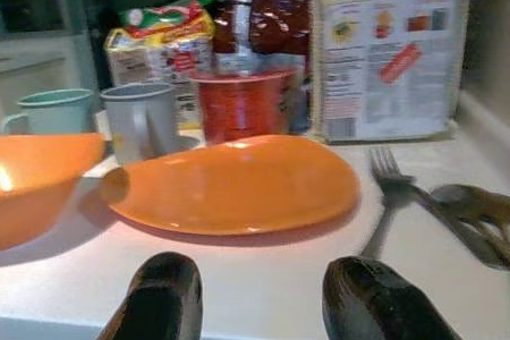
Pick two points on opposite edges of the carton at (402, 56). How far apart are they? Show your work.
Real span ≈ 14.4 cm
Opposite edges: (313, 56), (462, 56)
Apparent span = 462 − 313 = 149 px
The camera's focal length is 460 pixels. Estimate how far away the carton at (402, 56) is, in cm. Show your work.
Distance from the camera = focal length × real span / apparent span = 460 × 14.4 / 149 = 44.5 cm
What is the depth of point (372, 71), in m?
0.464
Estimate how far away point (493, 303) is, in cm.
23.8
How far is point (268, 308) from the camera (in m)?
0.250
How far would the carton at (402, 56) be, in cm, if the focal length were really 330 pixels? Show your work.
Distance from the camera = focal length × real span / apparent span = 330 × 14.4 / 149 = 31.9 cm
